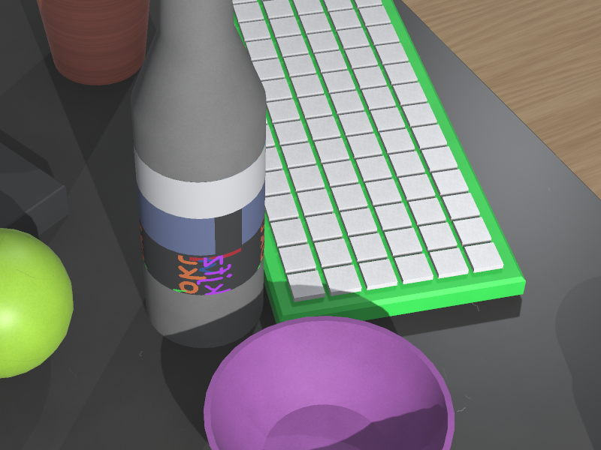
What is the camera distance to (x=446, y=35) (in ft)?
6.320

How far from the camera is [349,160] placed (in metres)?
0.770

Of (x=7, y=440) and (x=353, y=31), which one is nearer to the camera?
(x=7, y=440)

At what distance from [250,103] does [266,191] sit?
0.152 metres

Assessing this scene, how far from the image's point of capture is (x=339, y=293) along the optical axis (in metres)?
0.699

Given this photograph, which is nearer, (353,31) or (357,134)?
(357,134)

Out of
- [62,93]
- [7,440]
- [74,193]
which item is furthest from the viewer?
[62,93]

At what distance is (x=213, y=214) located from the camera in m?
0.624

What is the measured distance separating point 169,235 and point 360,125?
0.612ft

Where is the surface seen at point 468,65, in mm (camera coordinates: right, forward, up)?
(228, 1881, 217)

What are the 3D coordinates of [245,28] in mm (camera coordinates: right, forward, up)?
(-34, 845, 120)

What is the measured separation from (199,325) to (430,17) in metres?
1.341

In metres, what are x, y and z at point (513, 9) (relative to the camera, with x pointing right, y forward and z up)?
(0.304, 1.973, 0.308)

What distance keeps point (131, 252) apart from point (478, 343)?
0.189 metres

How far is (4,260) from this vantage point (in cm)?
63.8

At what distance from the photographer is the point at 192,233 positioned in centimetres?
63.2

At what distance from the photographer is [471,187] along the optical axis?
758 mm

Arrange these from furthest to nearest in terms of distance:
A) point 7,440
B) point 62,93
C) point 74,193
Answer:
point 62,93 → point 74,193 → point 7,440

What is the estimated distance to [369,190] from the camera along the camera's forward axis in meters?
0.749

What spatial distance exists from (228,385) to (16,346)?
9.9cm

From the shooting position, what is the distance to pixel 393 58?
2.721ft

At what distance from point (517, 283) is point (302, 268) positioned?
111 mm
